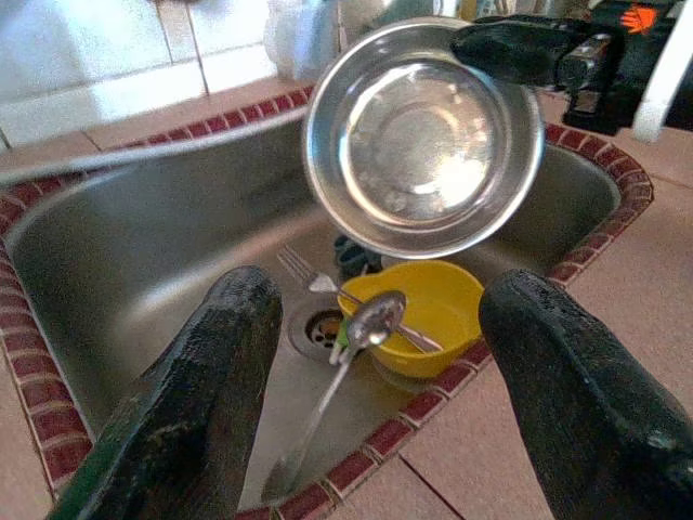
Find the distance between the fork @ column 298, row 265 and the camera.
around 19 inches
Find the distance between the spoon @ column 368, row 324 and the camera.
around 14 inches
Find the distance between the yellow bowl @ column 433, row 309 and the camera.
around 15 inches
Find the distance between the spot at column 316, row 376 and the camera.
around 15 inches
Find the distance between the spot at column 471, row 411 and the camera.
around 7 inches
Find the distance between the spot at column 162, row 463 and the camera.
around 2 inches
